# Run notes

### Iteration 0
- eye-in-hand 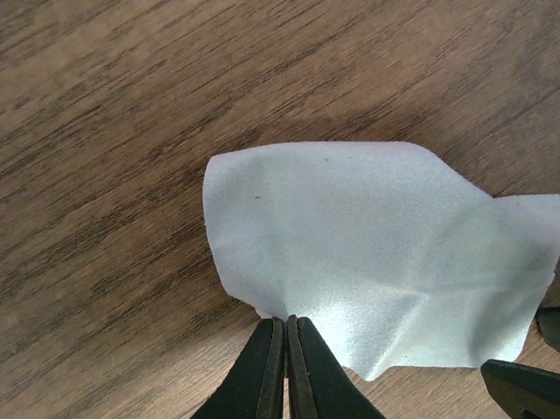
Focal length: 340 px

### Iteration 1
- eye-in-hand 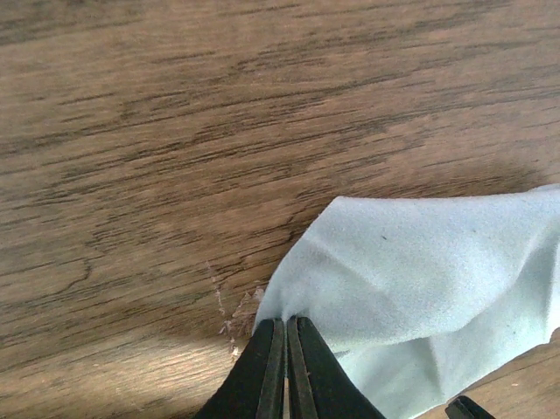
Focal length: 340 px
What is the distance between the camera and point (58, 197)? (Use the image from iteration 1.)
I'd estimate 6.4cm.
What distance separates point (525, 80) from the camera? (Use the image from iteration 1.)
Looks like 8.3cm.
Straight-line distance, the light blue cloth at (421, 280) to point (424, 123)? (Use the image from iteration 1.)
3.8cm
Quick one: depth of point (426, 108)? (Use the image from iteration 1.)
Point (426, 108) sits about 7.8cm away.
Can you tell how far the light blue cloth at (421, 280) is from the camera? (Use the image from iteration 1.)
Its depth is about 8.5cm.
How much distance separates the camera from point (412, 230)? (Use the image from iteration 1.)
It's about 8.0cm away.
